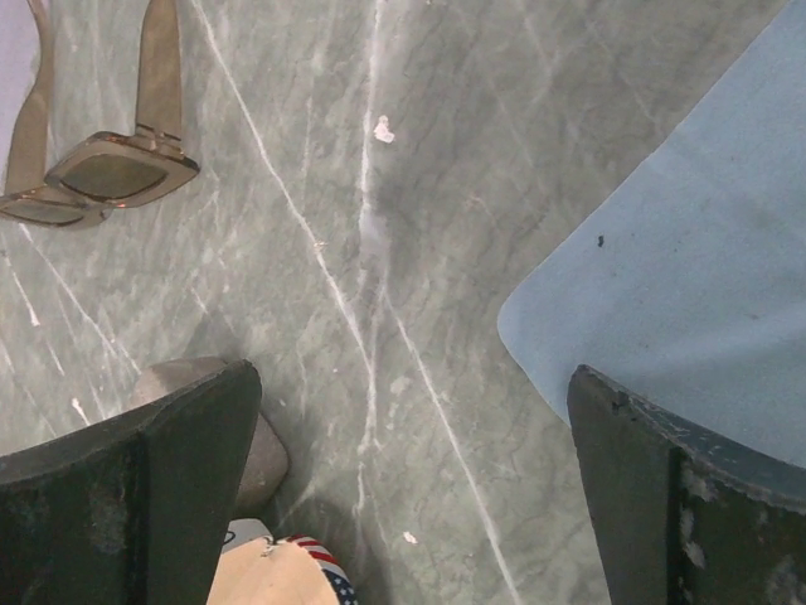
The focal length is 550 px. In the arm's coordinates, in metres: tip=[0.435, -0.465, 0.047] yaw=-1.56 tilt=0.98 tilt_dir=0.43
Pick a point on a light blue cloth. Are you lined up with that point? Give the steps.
Light blue cloth: at (763, 301)
Going straight down, the gripper lands at: (462, 359)
Error right in the picture ~ 0.083 m
Error up in the picture ~ 0.020 m
Picture right, in the arm's axes = (cos(yaw), sin(yaw)) = (cos(-1.56), sin(-1.56)) = (0.011, -1.000)
Picture up, in the arm's axes = (-sin(yaw), cos(yaw)) = (1.000, 0.011)
Move = error right * picture right + error up * picture up = 0.083 * (0.011, -1.000) + 0.020 * (1.000, 0.011) = (0.021, -0.083) m
Goal = tip + move = (0.435, -0.465) + (0.021, -0.083) = (0.456, -0.548) m
Distance to move = sqrt(0.021**2 + (-0.083)**2) = 0.086 m
Lined up (within 0.02 m)? 0.086 >= 0.02, so no
